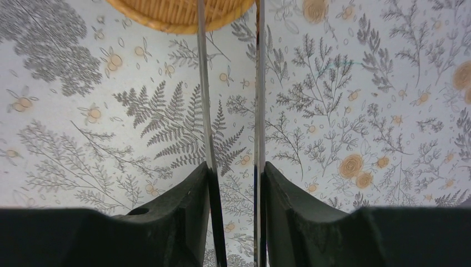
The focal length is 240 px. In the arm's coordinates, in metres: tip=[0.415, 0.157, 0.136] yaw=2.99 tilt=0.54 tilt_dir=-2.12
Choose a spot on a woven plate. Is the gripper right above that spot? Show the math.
Woven plate: at (167, 16)
Spot straight below the gripper: (210, 108)
Offset right in the picture ≈ -0.036 m
Offset up in the picture ≈ 0.094 m
Picture right, in the arm's axes = (cos(yaw), sin(yaw)) = (cos(2.99), sin(2.99)) = (-0.989, 0.151)
Picture up, in the arm's axes = (-sin(yaw), cos(yaw)) = (-0.151, -0.989)
Move = offset right × picture right + offset up × picture up = -0.036 × (-0.989, 0.151) + 0.094 × (-0.151, -0.989) = (0.021, -0.098) m
Goal = tip + move = (0.415, 0.157) + (0.021, -0.098) = (0.436, 0.059) m
Length of the move = √(0.021² + (-0.098)²) = 0.100 m
Lined up (within 0.02 m)? 0.100 ≥ 0.02, so no
